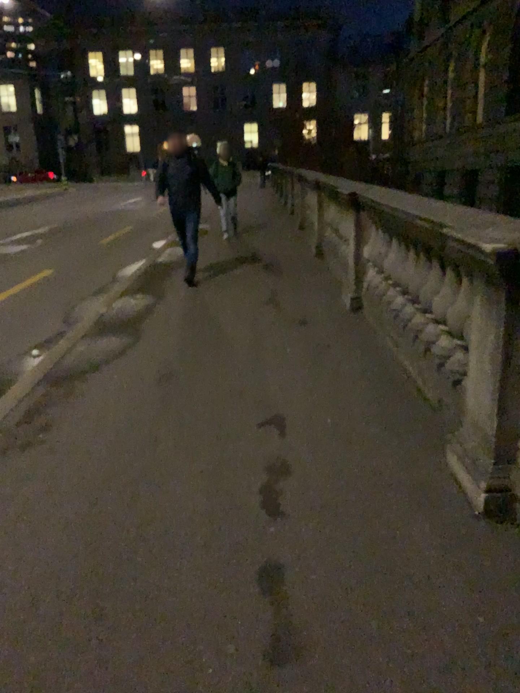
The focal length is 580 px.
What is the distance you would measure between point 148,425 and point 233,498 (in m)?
0.96

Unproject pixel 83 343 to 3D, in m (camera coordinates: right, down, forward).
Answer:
(-1.50, 0.04, 4.98)

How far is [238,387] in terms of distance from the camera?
12.5ft

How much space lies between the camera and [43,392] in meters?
3.97

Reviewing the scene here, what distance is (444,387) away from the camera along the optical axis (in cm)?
317

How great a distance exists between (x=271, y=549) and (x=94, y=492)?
946 mm

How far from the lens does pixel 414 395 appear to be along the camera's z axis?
339 cm

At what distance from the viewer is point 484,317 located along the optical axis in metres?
2.28

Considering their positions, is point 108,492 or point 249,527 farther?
point 108,492

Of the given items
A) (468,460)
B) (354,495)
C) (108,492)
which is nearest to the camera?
(468,460)

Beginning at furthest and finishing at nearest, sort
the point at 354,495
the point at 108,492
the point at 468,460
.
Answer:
the point at 108,492 > the point at 354,495 > the point at 468,460

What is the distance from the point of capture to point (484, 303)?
7.51 ft

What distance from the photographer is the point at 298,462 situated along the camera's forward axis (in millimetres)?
2816

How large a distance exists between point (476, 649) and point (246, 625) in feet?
2.27

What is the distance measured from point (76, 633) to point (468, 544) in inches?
54.9

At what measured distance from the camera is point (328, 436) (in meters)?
3.05

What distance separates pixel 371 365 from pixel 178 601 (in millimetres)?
2341

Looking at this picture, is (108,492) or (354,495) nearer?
(354,495)

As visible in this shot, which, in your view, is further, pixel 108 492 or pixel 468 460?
pixel 108 492

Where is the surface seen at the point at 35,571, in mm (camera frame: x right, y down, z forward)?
(-844, 877, 2191)

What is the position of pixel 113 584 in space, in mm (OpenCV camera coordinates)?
(-521, 883, 2086)

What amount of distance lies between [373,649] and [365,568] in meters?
0.34

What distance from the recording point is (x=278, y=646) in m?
1.76
